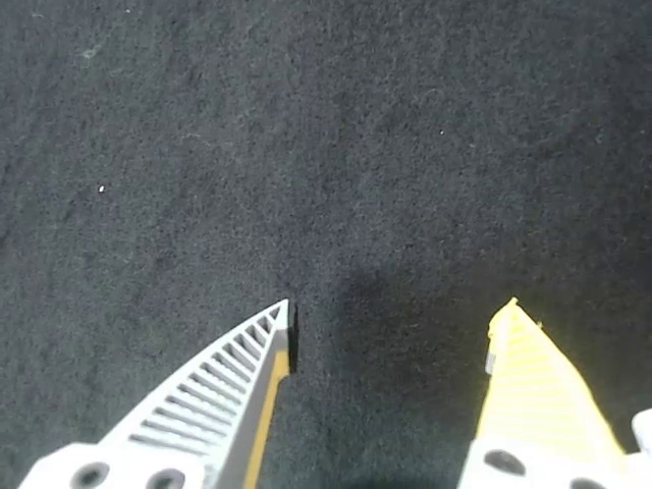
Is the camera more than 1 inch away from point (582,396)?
yes
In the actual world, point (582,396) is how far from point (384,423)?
The estimated distance from point (384,423) to point (582,396) is 2.6 inches.
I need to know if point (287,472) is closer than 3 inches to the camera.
no
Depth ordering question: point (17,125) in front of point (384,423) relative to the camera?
no
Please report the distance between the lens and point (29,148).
Relative to the camera, point (29,148) sits at a depth of 7.0 inches.
